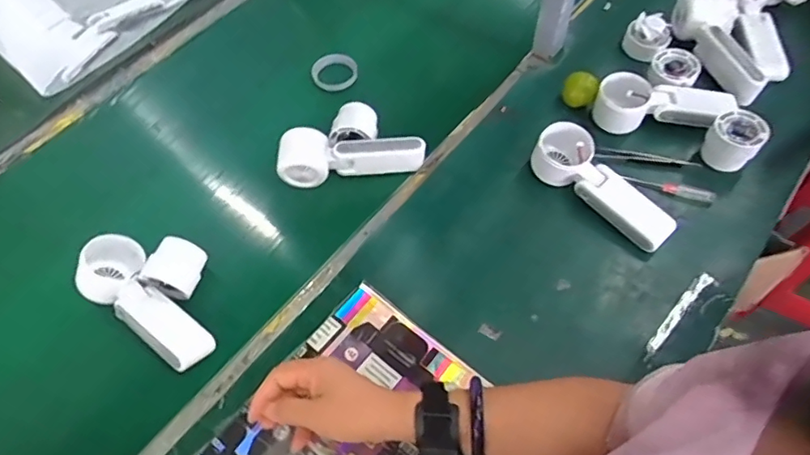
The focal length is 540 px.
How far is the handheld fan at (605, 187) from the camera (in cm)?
58.4
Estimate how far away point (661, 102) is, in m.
0.623
